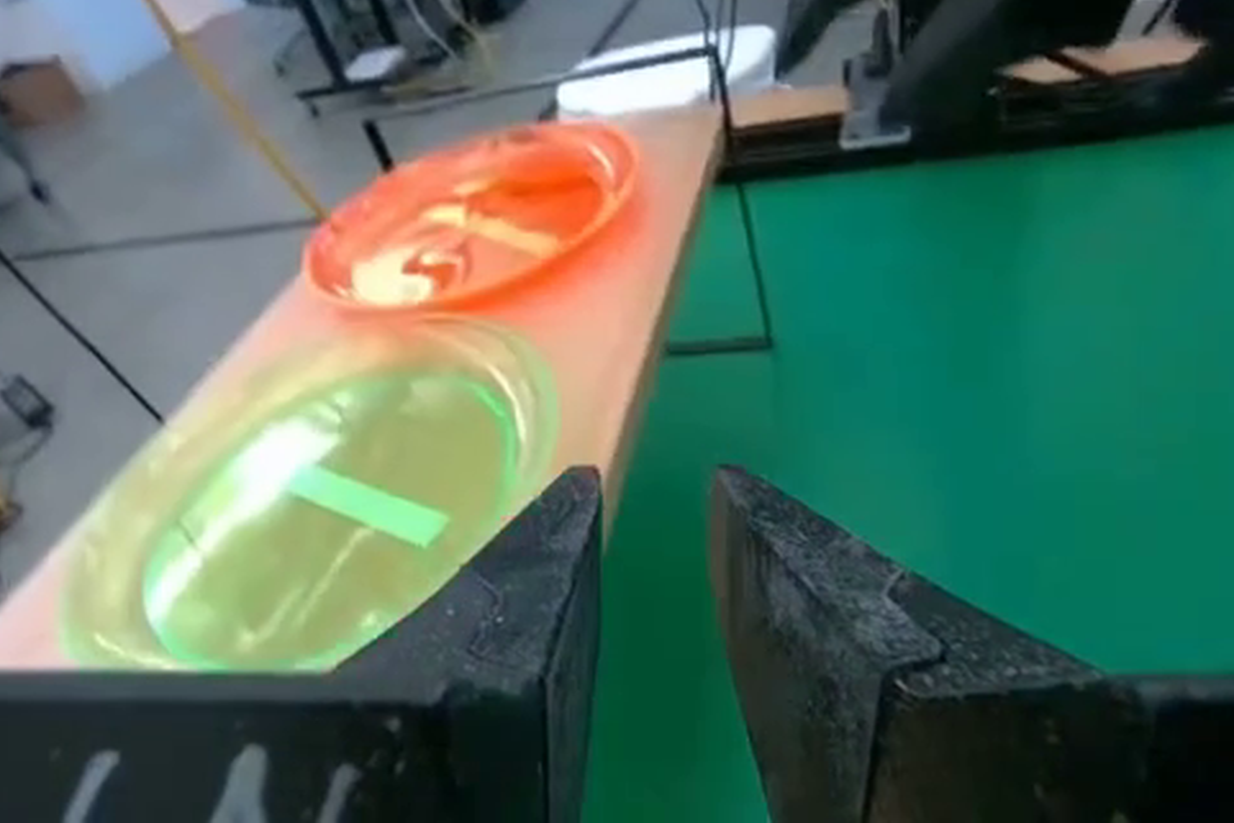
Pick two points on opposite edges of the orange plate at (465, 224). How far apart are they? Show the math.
Physical size ≈ 15.1 cm
Opposite edges: (309, 276), (638, 167)
Size in pixels = √((638 - 309)² + (276 - 167)²) = 347 px
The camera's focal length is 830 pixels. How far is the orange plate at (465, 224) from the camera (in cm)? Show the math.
Depth = focal length × physical size / size in pixels = 830 × 15.1 / 347 = 36.1 cm
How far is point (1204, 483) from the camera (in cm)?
34.3
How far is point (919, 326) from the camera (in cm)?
47.1
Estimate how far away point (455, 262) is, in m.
0.351
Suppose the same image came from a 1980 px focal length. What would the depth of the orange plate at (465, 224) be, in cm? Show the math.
Depth = focal length × physical size / size in pixels = 1980 × 15.1 / 347 = 86.2 cm
